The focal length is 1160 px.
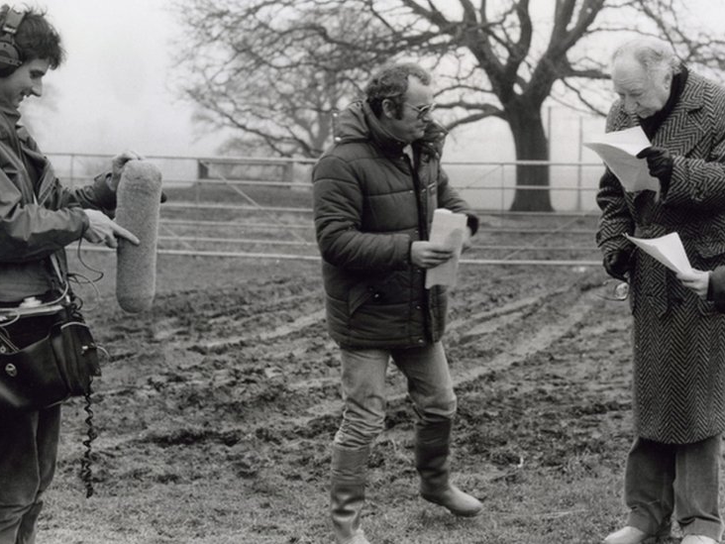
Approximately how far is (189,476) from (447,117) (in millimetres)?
15594

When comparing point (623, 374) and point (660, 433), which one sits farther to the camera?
point (623, 374)

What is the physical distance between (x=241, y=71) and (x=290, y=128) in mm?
3721

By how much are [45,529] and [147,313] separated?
5.25 metres

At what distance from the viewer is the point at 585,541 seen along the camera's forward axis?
4278mm

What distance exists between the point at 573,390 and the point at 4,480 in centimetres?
440

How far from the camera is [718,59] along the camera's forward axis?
16382 millimetres

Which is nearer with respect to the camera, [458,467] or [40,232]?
[40,232]

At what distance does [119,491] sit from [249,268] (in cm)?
833

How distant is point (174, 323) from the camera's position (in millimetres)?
9406

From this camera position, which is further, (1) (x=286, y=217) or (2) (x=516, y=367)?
(1) (x=286, y=217)

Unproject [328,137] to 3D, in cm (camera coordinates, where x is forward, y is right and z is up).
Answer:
(2355, -69, 274)

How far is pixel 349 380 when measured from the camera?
4.22 m

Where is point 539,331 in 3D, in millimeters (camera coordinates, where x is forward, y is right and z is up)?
(9363, 1437, -483)

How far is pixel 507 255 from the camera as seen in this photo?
14.3m

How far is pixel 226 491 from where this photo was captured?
5.11m

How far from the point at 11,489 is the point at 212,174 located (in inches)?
533

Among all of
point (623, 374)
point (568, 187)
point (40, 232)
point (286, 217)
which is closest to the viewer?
point (40, 232)

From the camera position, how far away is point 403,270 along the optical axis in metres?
4.15

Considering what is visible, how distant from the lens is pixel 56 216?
3.29 metres

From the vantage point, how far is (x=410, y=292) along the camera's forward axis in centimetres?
422

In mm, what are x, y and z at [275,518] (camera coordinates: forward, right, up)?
(4718, -351, -1001)

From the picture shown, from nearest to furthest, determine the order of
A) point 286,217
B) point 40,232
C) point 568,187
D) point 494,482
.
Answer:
point 40,232 < point 494,482 < point 568,187 < point 286,217
